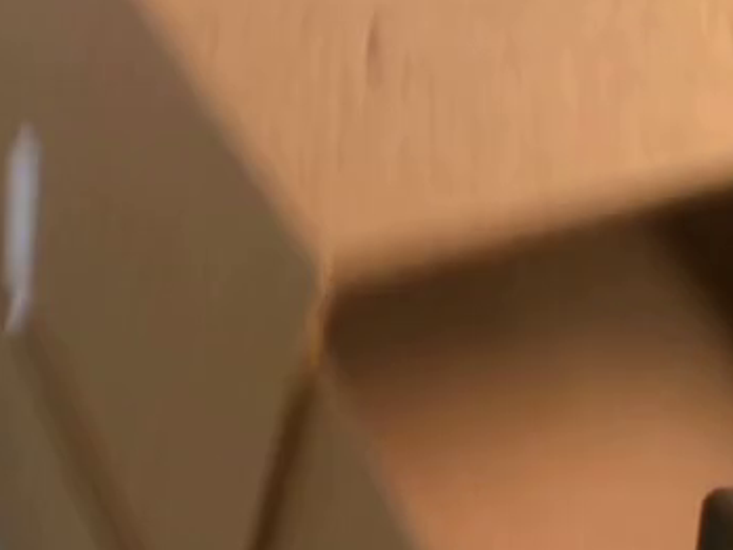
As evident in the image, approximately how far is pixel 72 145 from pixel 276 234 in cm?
10.1

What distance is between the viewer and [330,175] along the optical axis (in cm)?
23.6

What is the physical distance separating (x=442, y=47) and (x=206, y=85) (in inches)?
2.20

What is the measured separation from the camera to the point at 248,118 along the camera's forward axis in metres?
0.242

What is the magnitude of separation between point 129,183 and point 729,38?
142 mm

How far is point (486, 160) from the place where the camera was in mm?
249

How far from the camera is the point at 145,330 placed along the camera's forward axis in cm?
28.8

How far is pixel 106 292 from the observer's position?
1.005 ft

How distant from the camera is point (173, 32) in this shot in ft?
0.842

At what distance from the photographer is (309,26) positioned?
0.886 ft

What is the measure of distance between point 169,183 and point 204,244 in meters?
0.019

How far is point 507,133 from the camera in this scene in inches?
10.11

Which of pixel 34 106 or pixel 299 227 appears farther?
pixel 34 106

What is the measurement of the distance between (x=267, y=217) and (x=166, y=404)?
7.5cm

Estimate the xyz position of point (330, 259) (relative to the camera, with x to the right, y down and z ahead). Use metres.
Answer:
(-0.006, -0.003, 0.218)

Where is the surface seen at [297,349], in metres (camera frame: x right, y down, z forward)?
(-0.012, 0.013, 0.227)

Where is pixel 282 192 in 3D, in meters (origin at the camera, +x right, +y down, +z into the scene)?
(-0.015, -0.015, 0.228)

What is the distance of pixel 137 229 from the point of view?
0.282 metres

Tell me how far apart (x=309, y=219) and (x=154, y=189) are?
0.192 feet
